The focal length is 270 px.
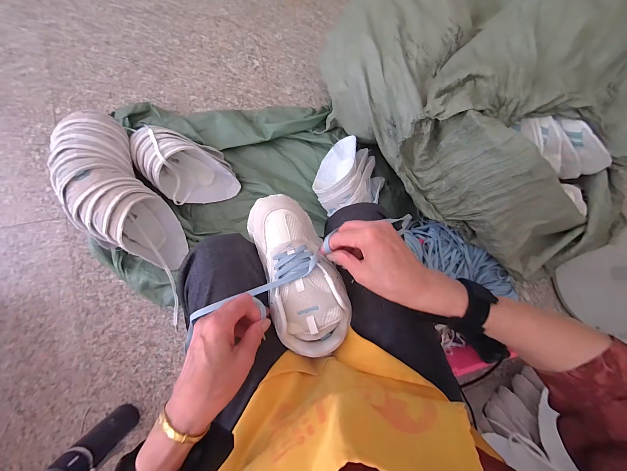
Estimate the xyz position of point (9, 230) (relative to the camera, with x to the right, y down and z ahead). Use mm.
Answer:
(-799, -13, 715)

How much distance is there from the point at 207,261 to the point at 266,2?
3.210 ft

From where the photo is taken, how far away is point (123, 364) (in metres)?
0.701

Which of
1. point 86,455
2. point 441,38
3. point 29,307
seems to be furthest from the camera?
point 29,307

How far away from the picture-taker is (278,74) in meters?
0.882

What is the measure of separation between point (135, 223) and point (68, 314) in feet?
1.048

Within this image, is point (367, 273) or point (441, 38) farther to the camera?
point (441, 38)

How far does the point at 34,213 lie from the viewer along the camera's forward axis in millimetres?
727

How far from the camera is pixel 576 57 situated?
1.959ft

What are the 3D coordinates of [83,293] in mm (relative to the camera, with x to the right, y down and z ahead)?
(-610, 154, 720)

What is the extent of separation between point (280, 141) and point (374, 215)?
54.7 cm

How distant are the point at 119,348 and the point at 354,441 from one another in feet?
2.472

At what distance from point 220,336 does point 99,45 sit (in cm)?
102.7

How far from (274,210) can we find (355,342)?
218 mm

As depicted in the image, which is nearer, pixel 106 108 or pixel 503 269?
pixel 503 269

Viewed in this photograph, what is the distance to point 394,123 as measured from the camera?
702 mm

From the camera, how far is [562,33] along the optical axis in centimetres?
56.6

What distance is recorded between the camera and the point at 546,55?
0.581 m

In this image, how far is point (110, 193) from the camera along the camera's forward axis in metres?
0.590

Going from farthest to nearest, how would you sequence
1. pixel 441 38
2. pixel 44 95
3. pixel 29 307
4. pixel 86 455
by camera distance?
pixel 44 95, pixel 29 307, pixel 441 38, pixel 86 455

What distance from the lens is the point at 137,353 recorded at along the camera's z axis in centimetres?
71.3

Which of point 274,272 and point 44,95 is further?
point 44,95

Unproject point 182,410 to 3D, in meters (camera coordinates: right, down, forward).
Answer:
(-0.120, 0.159, 0.248)
